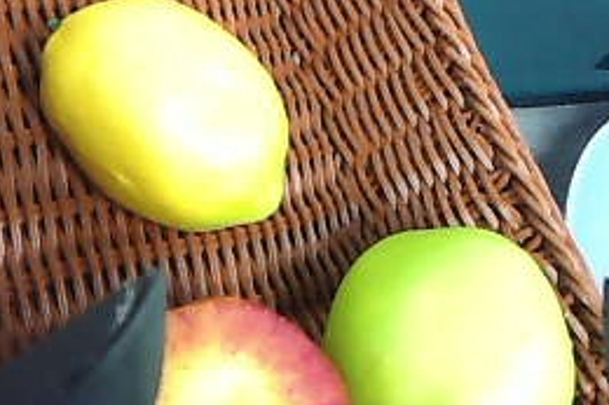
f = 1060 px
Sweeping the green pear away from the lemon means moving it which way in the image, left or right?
right
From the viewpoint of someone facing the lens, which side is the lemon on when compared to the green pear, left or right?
right
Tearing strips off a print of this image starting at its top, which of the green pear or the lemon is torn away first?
the lemon
